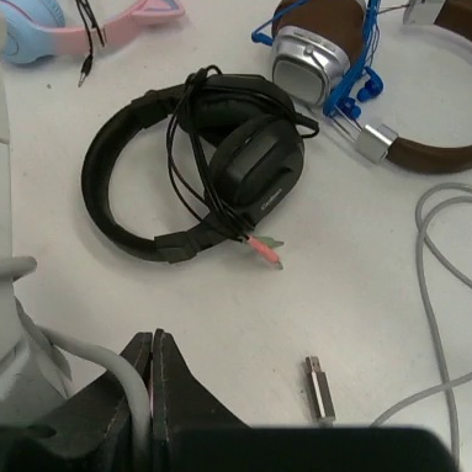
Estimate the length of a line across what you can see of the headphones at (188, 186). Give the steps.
Real span: about 15.1 cm
Endpoints: (167, 261), (221, 74)
Span in the image = sqrt((221 - 167)^2 + (261 - 74)^2) = 195 px
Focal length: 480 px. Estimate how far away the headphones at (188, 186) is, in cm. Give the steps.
Distance from the camera = focal length * real span / span in the image = 480 * 15.1 / 195 = 37.2 cm
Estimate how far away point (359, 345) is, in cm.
36.2
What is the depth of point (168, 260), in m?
0.384
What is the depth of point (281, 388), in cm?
36.2
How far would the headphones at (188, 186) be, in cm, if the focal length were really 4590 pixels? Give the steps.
Distance from the camera = focal length * real span / span in the image = 4590 * 15.1 / 195 = 355.4 cm
